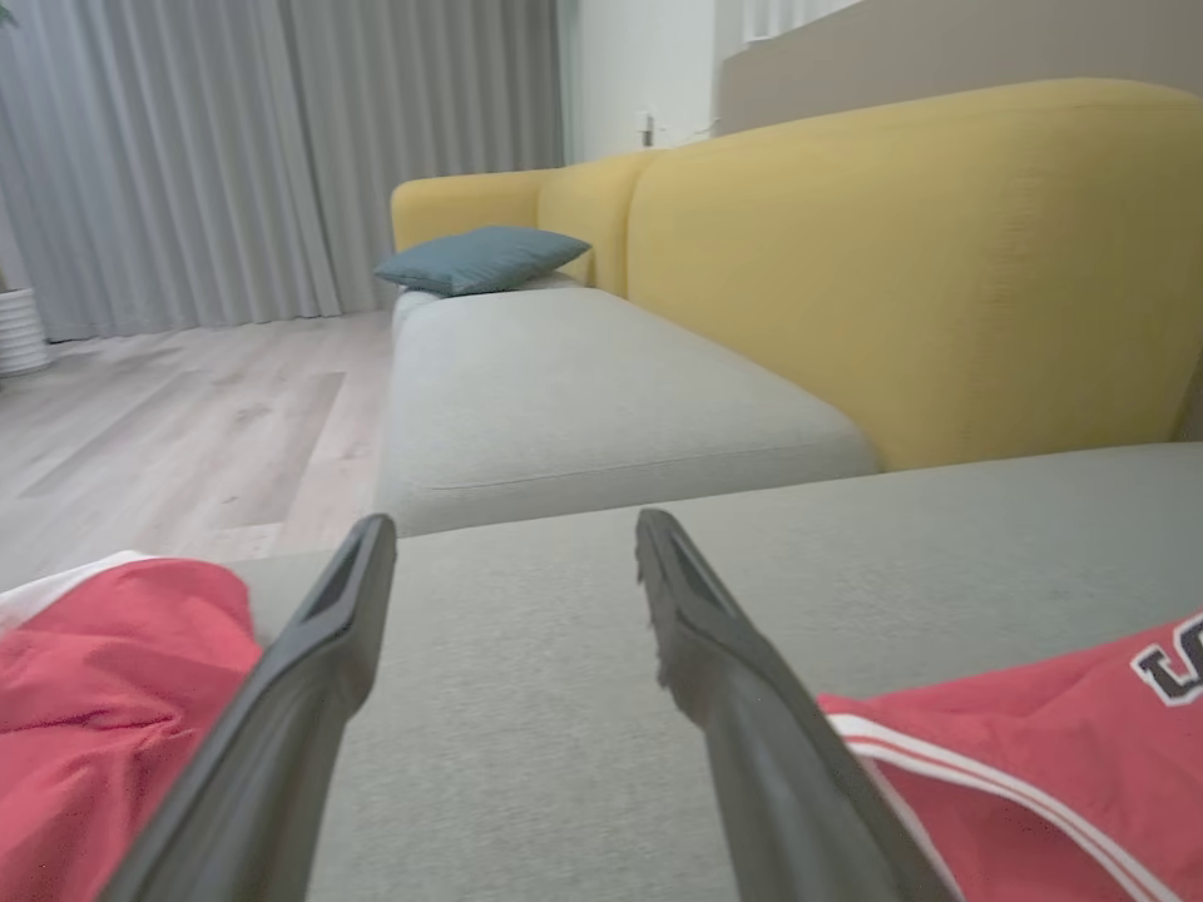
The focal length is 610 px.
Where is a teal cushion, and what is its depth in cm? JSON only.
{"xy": [476, 258], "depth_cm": 168.2}
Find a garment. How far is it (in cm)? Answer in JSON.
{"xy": [1088, 752], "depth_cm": 20.1}
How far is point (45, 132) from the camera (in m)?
3.081
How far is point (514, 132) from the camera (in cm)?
342.2
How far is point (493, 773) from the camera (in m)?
0.256
